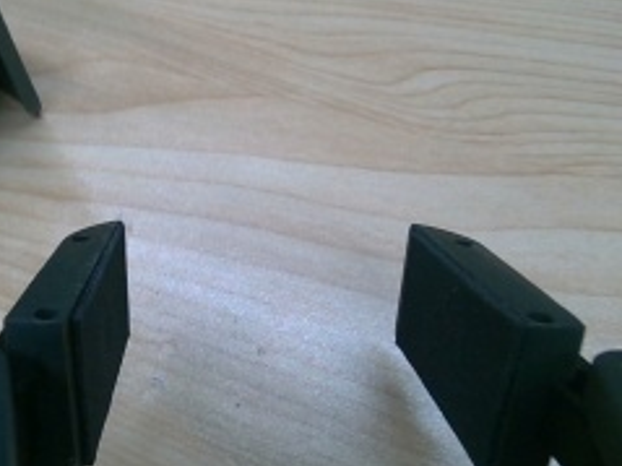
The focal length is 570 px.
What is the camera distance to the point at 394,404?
0.374 ft

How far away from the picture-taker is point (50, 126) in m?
0.15

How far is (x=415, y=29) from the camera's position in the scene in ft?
0.58

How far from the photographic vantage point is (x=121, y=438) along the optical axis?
107mm

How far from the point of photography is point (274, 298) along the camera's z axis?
12.6 cm

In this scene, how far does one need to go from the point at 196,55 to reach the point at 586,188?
0.363ft

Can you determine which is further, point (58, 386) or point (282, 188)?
point (282, 188)

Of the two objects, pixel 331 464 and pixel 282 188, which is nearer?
pixel 331 464

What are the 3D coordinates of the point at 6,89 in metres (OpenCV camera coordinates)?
(-0.088, -0.042, 0.153)

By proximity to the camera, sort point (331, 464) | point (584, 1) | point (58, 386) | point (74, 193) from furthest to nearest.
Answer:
point (584, 1)
point (74, 193)
point (331, 464)
point (58, 386)

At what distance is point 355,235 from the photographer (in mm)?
136

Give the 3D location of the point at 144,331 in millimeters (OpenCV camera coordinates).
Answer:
(-36, 22, 120)

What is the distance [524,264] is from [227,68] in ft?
0.32

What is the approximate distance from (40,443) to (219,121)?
0.349ft

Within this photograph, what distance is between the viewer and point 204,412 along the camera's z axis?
0.363ft

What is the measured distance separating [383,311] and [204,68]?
0.09m

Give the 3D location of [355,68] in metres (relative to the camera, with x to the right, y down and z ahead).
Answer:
(0.012, -0.047, 0.167)

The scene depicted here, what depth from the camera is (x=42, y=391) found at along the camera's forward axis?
6.4 centimetres

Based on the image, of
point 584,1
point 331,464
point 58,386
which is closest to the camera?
point 58,386

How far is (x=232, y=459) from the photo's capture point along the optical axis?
106mm

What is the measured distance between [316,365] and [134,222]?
5.7cm

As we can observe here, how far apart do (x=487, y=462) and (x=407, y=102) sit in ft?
0.34
